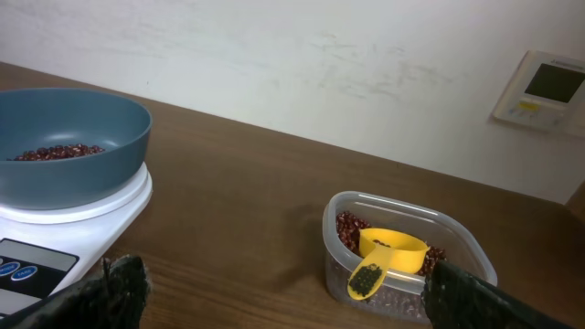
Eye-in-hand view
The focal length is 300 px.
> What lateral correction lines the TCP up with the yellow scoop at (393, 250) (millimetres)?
right 92
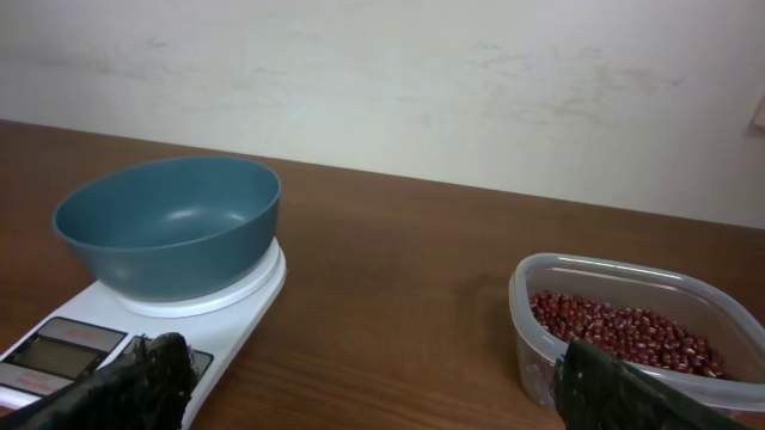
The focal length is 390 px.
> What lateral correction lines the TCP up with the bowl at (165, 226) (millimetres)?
left 214
